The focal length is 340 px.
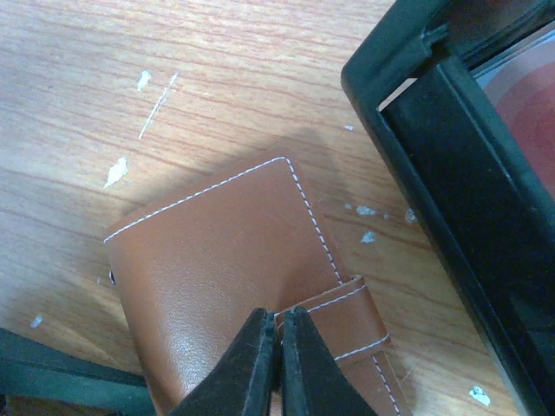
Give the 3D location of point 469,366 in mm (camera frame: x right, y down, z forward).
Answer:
(61, 51, 107)

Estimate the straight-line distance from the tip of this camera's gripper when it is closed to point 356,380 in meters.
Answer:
0.038

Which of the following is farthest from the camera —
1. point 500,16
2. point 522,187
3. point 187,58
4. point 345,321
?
point 187,58

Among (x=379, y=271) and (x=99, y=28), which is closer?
(x=379, y=271)

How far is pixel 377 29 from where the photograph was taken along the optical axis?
0.077 meters

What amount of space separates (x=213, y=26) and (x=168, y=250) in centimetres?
8.8

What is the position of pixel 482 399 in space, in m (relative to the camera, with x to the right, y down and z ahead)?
(0.065, 0.061, 0.105)

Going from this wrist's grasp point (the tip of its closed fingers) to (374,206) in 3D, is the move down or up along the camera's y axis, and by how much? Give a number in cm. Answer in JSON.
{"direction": "up", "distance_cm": 3.3}

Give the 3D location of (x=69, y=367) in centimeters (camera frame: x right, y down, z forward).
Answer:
(-7.7, 6.0, 12.4)

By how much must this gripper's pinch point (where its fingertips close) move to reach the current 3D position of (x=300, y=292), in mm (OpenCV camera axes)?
(7, -3, 22)

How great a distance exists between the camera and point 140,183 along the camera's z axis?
134 millimetres

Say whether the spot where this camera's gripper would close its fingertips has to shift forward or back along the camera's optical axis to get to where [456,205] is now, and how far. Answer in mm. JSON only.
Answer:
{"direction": "back", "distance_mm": 18}

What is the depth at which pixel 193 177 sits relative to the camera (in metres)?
0.129

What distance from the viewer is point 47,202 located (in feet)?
0.466

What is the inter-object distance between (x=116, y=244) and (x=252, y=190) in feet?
0.185

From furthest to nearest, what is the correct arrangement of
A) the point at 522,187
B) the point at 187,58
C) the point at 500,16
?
the point at 187,58, the point at 500,16, the point at 522,187

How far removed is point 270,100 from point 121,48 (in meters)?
0.069

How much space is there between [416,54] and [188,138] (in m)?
0.087

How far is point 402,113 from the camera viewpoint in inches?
3.17

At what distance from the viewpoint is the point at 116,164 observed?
136 mm

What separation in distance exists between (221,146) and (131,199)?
0.042m

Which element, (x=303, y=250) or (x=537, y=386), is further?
(x=303, y=250)

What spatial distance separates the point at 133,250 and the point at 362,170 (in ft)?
0.289

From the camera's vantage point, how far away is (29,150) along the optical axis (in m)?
0.145

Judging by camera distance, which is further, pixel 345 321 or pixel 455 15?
pixel 345 321

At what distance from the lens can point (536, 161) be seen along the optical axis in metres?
0.097

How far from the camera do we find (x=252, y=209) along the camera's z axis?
12.1 cm
